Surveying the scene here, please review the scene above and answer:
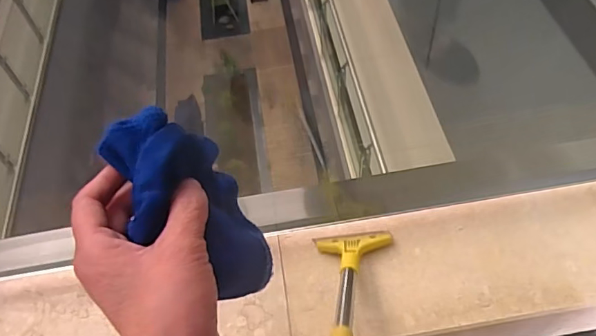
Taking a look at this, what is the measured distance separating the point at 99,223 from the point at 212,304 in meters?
0.079

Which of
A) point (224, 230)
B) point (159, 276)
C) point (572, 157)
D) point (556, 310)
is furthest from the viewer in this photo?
point (572, 157)

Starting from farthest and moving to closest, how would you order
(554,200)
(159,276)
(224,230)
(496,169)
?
1. (496,169)
2. (554,200)
3. (224,230)
4. (159,276)

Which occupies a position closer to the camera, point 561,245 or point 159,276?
point 159,276

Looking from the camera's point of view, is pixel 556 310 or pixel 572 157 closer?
pixel 556 310

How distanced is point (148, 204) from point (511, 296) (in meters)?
0.490

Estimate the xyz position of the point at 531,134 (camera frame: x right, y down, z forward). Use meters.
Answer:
(0.437, -0.063, 0.908)

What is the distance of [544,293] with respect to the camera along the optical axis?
0.583 metres

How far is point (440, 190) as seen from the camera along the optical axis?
0.988 metres

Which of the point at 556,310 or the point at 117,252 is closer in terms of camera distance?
the point at 117,252

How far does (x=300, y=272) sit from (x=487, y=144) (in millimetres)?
528

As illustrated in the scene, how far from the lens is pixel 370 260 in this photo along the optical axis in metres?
0.628

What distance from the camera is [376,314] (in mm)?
585

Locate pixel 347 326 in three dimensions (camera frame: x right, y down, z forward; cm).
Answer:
(4.9, 15.9, 48.8)

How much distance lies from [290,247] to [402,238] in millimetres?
151

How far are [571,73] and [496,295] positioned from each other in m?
0.483

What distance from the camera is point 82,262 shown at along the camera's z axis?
255 millimetres

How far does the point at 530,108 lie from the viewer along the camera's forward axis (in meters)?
0.900

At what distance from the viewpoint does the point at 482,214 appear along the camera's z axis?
0.655 metres

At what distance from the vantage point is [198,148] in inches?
12.77

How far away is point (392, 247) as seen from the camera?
63.9 centimetres

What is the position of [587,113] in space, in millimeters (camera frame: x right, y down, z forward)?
(503, -96, 845)

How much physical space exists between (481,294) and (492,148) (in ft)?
1.448
